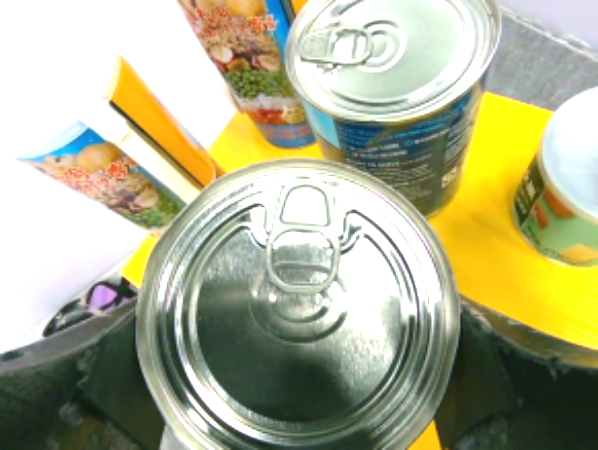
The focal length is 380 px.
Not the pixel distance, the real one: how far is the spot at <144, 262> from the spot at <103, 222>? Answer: 15.2 inches
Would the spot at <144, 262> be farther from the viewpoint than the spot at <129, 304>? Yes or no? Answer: yes
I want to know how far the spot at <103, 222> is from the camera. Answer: 24.0 inches
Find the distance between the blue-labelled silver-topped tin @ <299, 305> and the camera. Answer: 3.9 inches
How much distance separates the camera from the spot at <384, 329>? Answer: 3.8 inches
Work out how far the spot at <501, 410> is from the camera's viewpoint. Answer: 3.0 inches
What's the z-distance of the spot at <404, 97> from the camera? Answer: 5.6 inches
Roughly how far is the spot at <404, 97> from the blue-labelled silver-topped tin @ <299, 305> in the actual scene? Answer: 3.6 inches
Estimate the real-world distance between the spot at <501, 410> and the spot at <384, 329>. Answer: 1.2 inches
